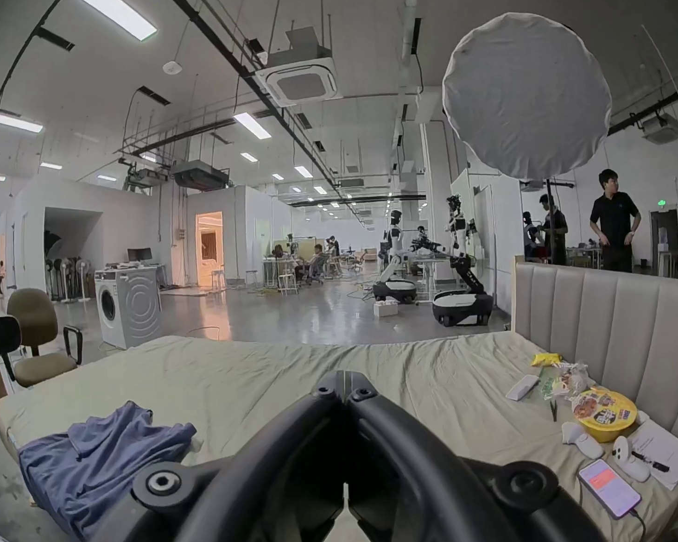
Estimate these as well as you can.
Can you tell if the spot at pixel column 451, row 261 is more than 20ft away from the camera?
no
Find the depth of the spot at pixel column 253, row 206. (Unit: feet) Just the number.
24.8
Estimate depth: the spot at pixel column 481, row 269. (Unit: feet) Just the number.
12.4
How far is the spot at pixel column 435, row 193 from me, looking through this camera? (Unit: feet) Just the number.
19.3
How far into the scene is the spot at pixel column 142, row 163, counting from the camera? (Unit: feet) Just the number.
18.3
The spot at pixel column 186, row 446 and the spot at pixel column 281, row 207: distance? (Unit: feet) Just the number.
27.3
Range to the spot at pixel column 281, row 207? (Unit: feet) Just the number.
27.1
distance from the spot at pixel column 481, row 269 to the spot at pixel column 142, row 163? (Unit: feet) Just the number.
27.8
